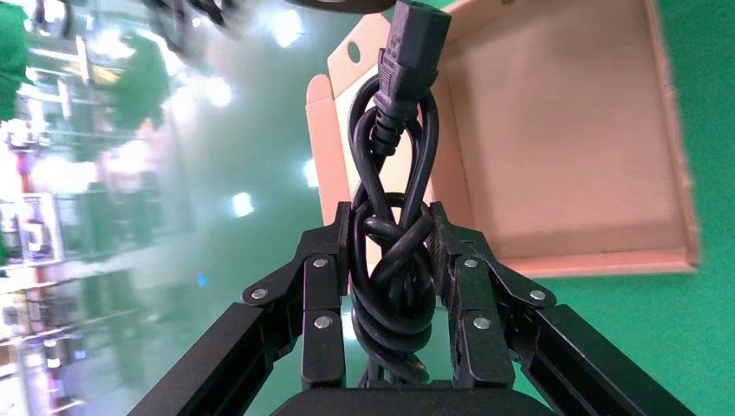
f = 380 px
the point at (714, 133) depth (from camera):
263 mm.
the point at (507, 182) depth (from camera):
363 mm.
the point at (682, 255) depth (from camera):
279 mm.
